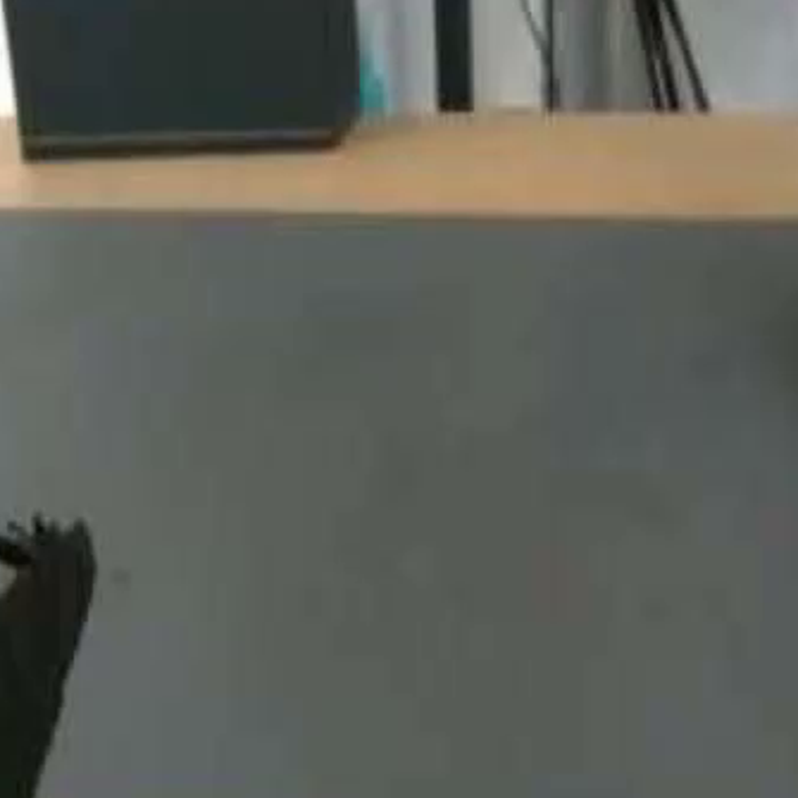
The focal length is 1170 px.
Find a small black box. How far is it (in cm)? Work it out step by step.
Position in the image: (160, 44)
Edges: (9, 50), (357, 35)
Size in pixels = sqrt((357 - 9)^2 + (50 - 35)^2) = 348 px
Physical size: about 21.2 cm
Depth = focal length * physical size / size in pixels = 1170 * 21.2 / 348 = 71.3 cm
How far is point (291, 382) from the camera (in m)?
0.396
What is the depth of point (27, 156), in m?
0.733
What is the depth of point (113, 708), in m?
0.249
